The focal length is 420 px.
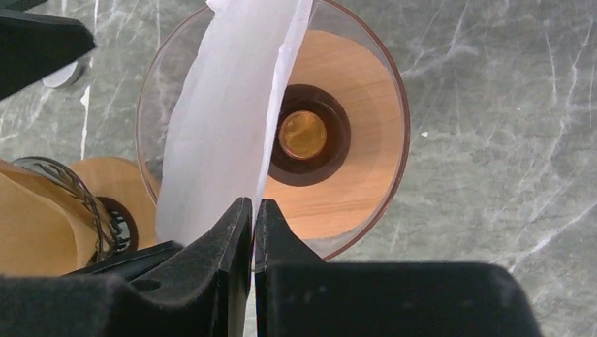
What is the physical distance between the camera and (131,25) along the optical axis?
40.3cm

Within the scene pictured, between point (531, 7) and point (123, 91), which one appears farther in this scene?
point (123, 91)

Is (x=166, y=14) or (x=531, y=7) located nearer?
(x=531, y=7)

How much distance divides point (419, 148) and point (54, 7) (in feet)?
1.286

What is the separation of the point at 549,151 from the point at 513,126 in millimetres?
35

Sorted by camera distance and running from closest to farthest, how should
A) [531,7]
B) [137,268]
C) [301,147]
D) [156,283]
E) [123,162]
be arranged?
[156,283] < [137,268] < [301,147] < [123,162] < [531,7]

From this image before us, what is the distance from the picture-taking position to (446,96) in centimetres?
36.2

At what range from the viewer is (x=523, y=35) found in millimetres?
347

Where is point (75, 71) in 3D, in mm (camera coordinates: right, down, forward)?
(-226, -98, 407)

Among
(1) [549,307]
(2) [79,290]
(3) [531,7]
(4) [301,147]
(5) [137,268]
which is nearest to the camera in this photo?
(2) [79,290]

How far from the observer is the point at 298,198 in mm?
249

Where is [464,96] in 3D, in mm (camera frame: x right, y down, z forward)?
(139, -61, 360)

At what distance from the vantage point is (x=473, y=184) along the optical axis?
367 millimetres

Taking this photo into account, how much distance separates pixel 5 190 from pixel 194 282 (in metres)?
0.216

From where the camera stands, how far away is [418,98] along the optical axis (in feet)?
1.202

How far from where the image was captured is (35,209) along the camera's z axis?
226mm

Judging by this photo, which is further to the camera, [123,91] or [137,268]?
[123,91]

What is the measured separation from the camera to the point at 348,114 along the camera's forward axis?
23.8cm

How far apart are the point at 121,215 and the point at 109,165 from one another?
0.127 ft

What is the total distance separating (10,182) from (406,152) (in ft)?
0.731

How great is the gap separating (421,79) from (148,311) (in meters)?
0.356

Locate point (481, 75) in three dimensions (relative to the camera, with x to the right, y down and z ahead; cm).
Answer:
(15.1, -7.8, 35.6)

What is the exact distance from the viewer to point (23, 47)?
0.139 m
